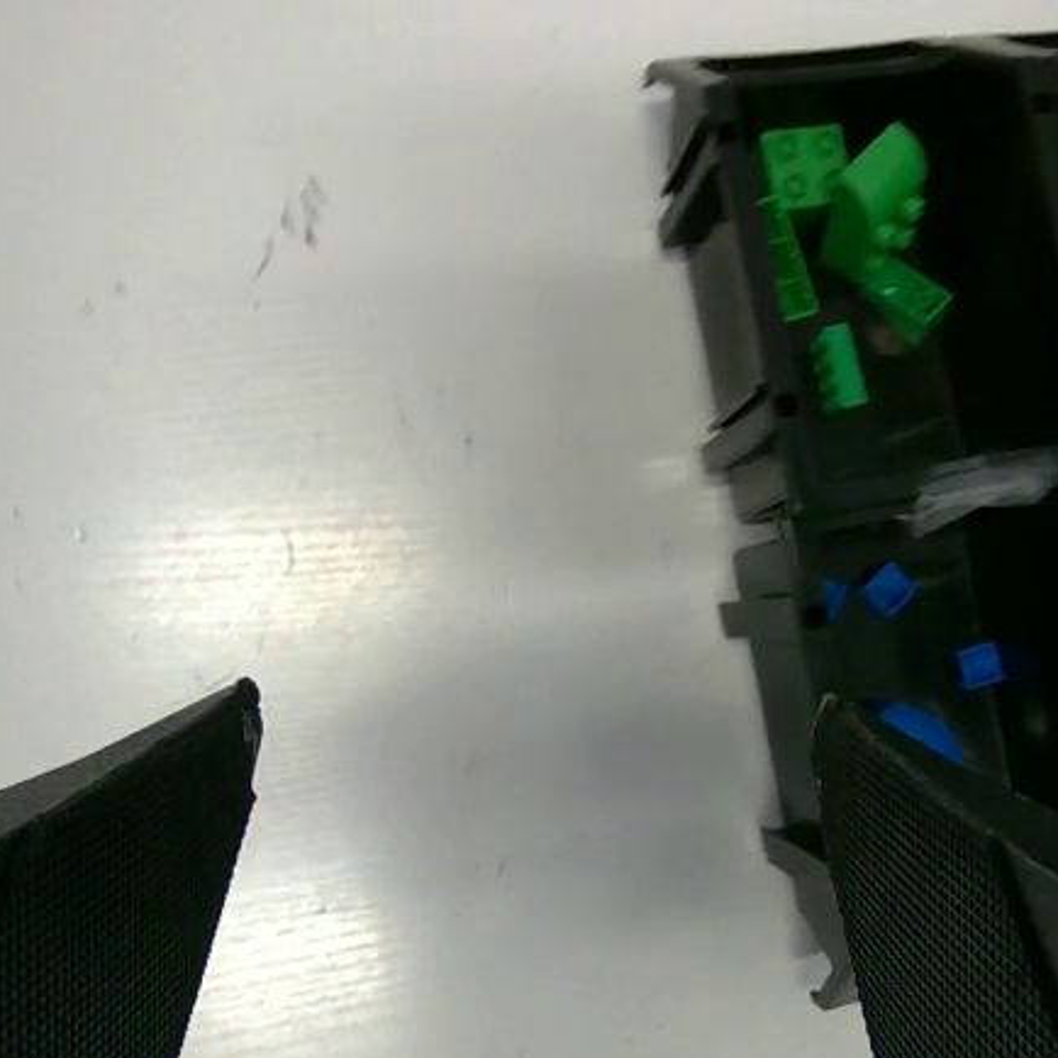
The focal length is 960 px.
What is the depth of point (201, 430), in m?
0.345
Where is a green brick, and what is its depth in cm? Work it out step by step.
Pixel: (842, 379)
Opposite edges: (826, 327), (847, 407)
Apparent span = √((847 - 826)² + (407 - 327)²) = 83 px
Physical span ≈ 3.2 cm
Depth = focal length × physical span / apparent span = 960 × 3.2 / 83 = 37.0 cm
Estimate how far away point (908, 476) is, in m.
0.298
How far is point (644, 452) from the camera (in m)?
0.372
